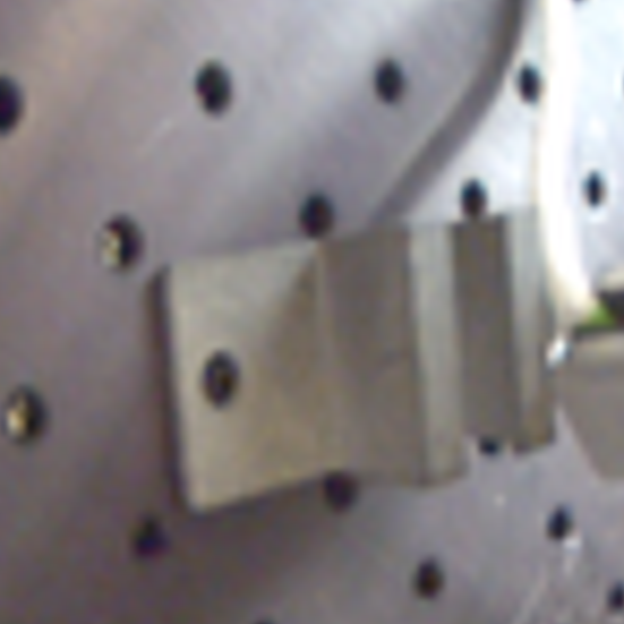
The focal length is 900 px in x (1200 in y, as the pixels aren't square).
Estimate the distance from the camera to the spot at pixel (x=115, y=482). (in centimeters) Format: JSON

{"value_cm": 13.3}

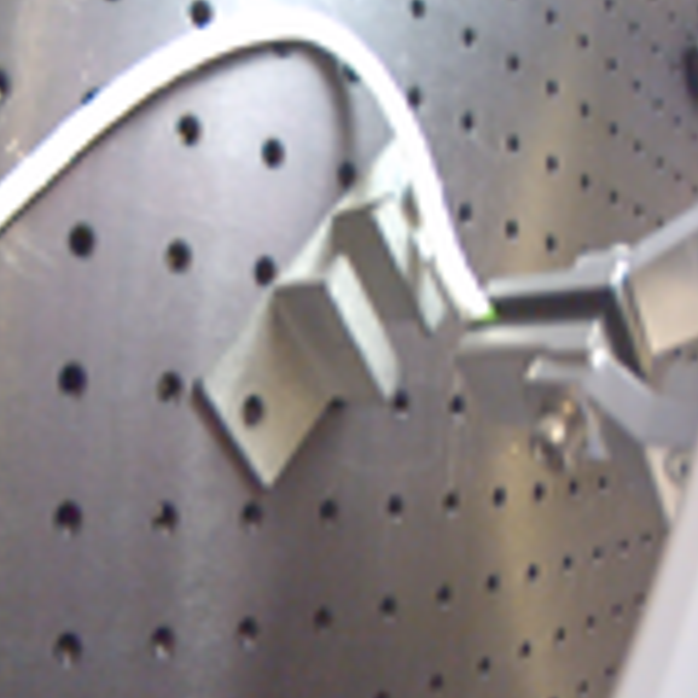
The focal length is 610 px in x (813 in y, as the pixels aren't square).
Estimate the distance from the camera to the spot at pixel (x=311, y=49). (in centimeters) Format: JSON

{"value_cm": 16.6}

